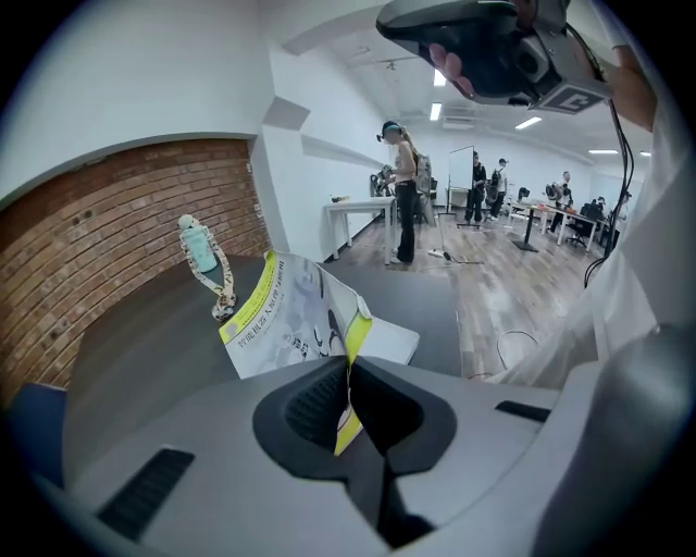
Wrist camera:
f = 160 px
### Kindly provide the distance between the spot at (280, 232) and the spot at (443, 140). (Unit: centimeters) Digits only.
607.0

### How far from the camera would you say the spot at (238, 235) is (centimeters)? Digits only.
113.9

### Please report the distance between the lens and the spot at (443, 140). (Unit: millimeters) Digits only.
4022

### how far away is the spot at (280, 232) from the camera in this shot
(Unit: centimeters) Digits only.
135.1

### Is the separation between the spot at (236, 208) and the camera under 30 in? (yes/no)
no

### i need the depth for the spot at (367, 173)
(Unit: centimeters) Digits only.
348.0

